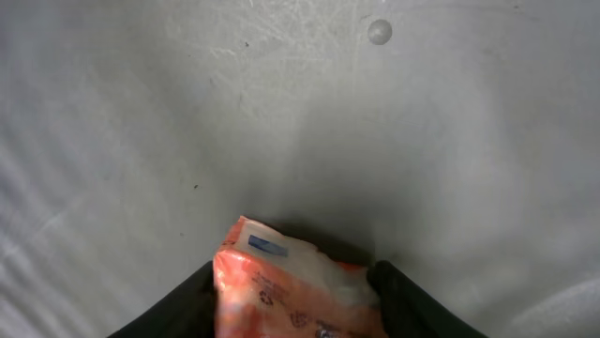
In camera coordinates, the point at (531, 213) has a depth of 3.7 inches.
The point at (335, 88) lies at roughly 3.6 inches from the camera.
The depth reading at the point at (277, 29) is 3.5 inches.
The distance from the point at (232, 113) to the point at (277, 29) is 1.1 inches.
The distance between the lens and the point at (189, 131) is 3.8 inches.
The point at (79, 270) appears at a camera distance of 4.3 inches.
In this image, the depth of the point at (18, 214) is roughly 4.2 inches.
